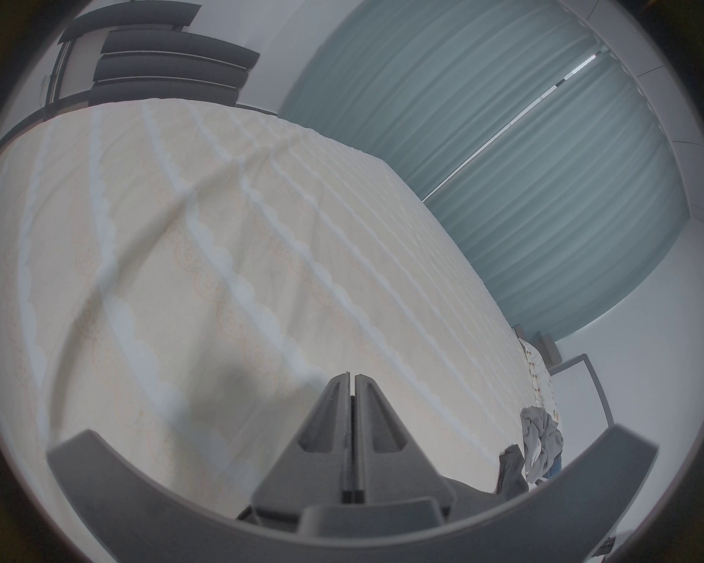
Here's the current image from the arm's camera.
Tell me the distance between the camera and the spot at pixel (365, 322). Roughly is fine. 20 cm.
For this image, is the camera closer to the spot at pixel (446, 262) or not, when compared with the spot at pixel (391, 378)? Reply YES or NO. NO.
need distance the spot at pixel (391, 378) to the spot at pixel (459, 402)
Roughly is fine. 15 cm.
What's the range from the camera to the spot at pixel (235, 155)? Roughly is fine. 20 cm.
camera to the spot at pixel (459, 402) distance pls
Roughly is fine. 22 cm.
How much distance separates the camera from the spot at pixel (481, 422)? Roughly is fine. 24 cm.
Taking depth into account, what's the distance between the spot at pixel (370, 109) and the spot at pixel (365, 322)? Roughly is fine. 167 cm.
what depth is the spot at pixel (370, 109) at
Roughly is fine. 115 cm.
